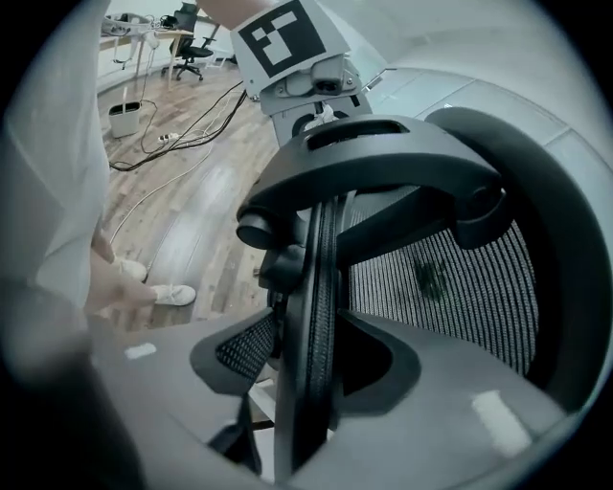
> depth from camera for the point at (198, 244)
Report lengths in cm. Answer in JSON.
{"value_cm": 84.6}
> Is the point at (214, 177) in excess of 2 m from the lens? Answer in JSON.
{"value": false}
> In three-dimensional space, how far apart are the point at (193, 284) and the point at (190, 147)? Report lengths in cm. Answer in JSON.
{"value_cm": 122.0}
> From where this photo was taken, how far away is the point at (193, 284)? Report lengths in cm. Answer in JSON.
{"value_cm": 75.4}
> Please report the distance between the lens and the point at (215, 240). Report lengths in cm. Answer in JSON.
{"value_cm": 93.1}
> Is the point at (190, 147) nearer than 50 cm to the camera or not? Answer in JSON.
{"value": false}
